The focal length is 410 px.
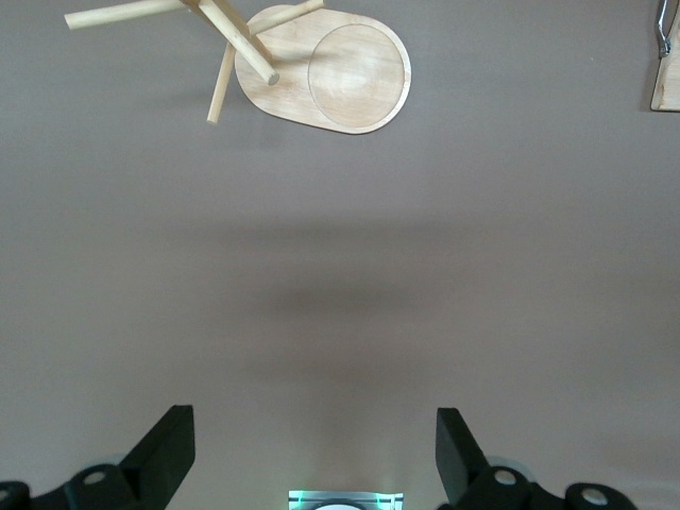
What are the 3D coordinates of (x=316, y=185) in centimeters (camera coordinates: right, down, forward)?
(-3.6, -9.8, 54.8)

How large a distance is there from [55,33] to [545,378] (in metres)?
0.815

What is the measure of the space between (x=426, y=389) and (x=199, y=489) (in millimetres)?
423

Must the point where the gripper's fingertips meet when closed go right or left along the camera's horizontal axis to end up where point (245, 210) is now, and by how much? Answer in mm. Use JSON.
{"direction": "left", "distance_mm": 121}

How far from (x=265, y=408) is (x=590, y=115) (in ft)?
2.030

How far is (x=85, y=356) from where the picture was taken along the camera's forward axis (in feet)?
2.042

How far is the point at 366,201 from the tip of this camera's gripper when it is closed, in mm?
415

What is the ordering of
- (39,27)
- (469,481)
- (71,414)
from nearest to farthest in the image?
(469,481)
(39,27)
(71,414)

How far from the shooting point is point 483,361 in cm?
62.1

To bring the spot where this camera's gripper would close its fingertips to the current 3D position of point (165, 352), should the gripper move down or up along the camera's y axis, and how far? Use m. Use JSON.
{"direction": "down", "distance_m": 0.078}

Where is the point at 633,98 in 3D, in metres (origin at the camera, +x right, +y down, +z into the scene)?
(0.365, -0.203, 0.513)

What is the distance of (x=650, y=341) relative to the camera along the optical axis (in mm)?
610

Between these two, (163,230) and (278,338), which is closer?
(163,230)

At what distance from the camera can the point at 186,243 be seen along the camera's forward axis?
571mm

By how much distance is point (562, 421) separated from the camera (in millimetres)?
651

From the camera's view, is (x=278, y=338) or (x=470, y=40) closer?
(x=470, y=40)

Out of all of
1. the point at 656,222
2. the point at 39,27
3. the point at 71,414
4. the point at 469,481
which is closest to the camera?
the point at 469,481

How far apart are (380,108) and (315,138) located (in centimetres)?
9.1

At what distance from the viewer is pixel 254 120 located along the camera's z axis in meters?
0.525

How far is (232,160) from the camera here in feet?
1.768

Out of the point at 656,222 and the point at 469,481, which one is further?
the point at 656,222

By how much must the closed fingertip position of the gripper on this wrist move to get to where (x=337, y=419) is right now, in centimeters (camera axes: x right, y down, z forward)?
(0.1, 19.1, 48.8)

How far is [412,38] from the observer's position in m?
0.496

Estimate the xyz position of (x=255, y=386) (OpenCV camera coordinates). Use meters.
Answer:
(-0.136, 0.196, 0.636)

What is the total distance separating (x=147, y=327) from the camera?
60.8 centimetres

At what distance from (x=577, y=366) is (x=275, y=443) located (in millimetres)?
488

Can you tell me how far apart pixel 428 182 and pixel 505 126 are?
0.118 meters
